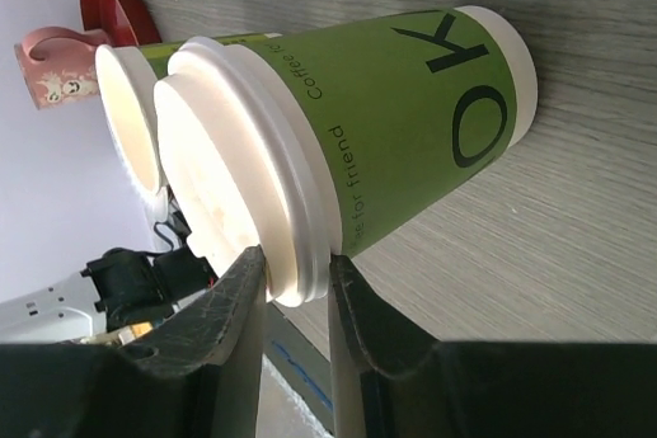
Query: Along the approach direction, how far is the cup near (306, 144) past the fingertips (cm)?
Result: 1.2 centimetres.
